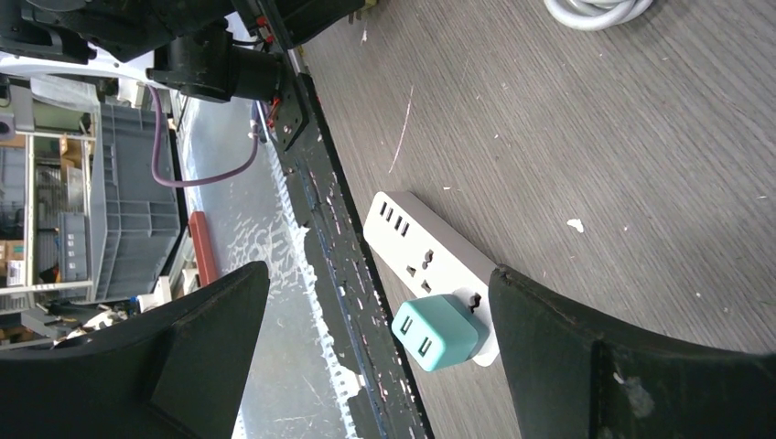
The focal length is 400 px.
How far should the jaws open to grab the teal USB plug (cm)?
4.8 cm.
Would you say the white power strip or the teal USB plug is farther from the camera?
The white power strip.
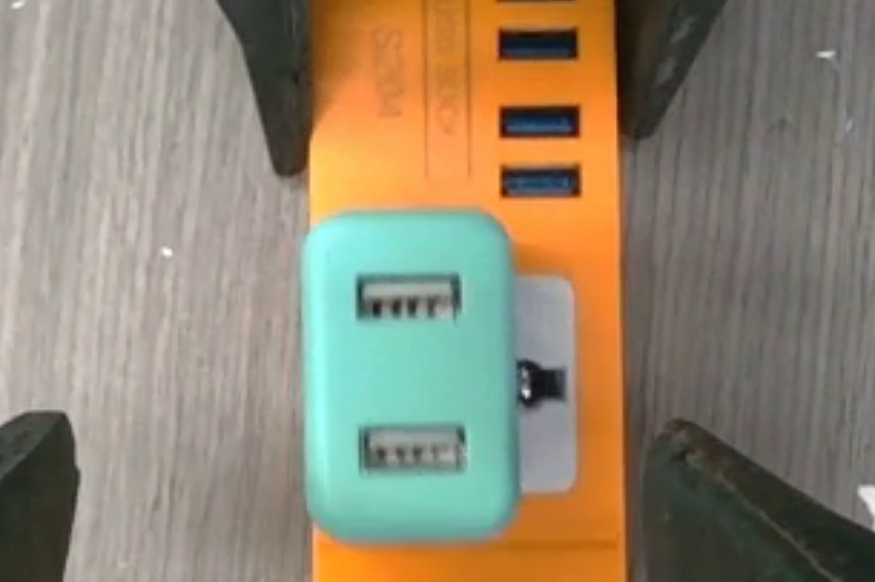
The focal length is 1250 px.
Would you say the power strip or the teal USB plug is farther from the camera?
The power strip.
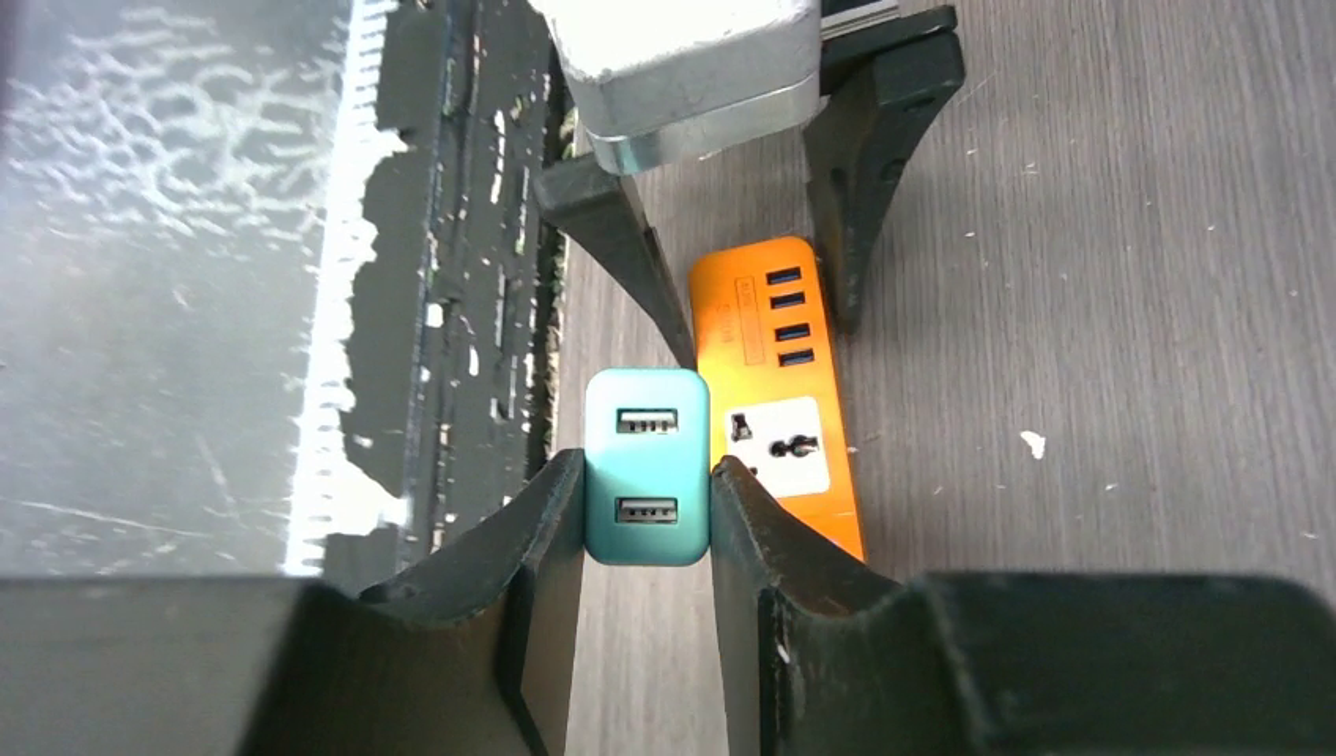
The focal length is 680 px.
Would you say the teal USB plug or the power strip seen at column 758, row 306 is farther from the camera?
The power strip.
